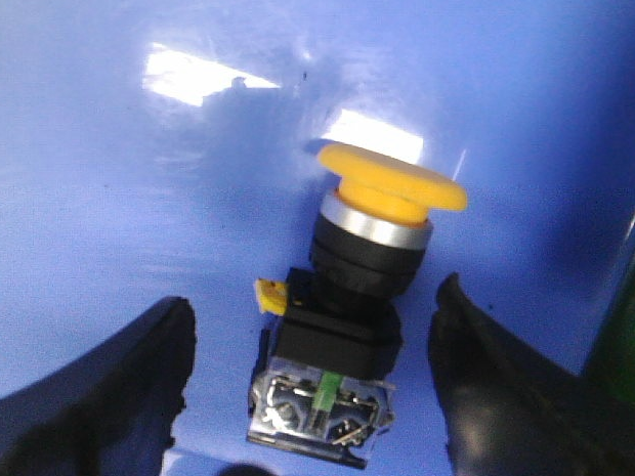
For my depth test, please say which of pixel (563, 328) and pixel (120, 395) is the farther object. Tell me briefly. Of the pair pixel (563, 328) and pixel (120, 395), the one farther out is pixel (563, 328).
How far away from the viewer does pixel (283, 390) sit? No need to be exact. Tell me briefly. The estimated depth of pixel (283, 390) from the camera is 130 millimeters.
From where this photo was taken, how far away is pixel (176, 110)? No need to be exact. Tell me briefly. Looking through the camera, pixel (176, 110) is about 138 millimeters away.
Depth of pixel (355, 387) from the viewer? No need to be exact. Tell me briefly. Pixel (355, 387) lies at roughly 130 millimeters from the camera.
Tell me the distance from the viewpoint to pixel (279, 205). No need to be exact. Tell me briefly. The z-distance from the camera to pixel (279, 205) is 146 millimeters.
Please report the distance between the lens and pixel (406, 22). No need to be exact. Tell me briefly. Looking through the camera, pixel (406, 22) is about 137 millimeters away.
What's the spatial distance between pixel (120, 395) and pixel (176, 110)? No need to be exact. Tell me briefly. The vector from pixel (120, 395) to pixel (176, 110) has a length of 84 millimeters.
